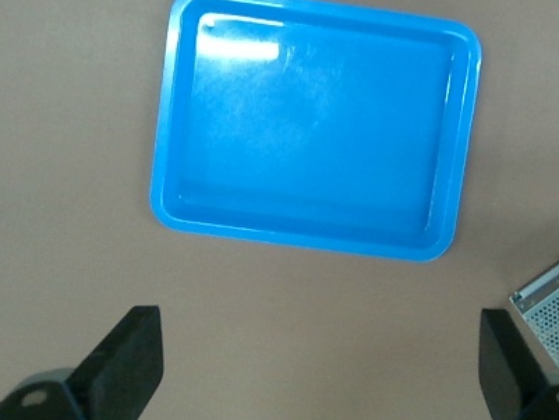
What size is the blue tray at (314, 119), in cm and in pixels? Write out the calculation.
Real size ≈ 33.1 cm
Edges: (160, 103), (467, 147)
Size in pixels = √((467 - 160)² + (147 - 103)²) = 310 px
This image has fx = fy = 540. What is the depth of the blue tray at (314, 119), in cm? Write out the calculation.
Distance = focal length × real size / size in pixels = 540 × 33.1 / 310 = 57.7 cm
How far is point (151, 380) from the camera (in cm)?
14.5
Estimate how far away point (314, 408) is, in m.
0.635
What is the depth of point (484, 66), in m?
0.613
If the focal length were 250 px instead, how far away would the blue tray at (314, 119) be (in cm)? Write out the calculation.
Distance = focal length × real size / size in pixels = 250 × 33.1 / 310 = 26.7 cm
